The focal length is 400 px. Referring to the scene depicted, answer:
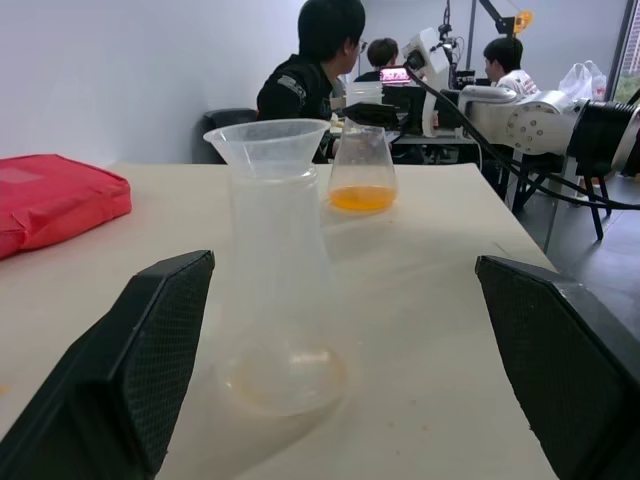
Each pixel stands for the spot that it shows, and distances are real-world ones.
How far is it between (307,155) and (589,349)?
12.6cm

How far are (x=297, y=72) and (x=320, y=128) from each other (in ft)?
3.089

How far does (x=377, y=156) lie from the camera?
47.6 centimetres

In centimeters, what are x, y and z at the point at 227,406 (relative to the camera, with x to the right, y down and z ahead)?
(-5.1, 9.2, 21.9)

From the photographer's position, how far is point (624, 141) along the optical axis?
33.3cm

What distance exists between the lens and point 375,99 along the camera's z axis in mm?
446

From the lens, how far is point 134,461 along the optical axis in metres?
0.063

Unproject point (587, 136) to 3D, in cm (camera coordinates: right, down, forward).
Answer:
(23.9, -9.3, 34.6)

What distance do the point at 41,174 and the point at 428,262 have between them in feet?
1.691

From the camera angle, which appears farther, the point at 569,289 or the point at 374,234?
the point at 374,234

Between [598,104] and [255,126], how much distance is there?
1.104 ft

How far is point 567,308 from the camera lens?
0.067 metres

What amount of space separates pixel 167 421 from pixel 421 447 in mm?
159

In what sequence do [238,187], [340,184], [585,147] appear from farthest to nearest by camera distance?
1. [340,184]
2. [585,147]
3. [238,187]

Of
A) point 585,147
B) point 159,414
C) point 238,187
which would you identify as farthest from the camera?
point 585,147

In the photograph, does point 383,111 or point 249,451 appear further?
point 383,111

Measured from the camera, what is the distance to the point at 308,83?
1034 millimetres

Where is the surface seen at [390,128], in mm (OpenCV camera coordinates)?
(81, -128, 447)

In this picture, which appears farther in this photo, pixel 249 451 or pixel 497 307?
pixel 249 451

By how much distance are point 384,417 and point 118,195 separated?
477 millimetres

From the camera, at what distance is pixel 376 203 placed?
20.03 inches

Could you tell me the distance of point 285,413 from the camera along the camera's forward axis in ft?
0.700

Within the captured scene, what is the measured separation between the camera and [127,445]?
6.1cm
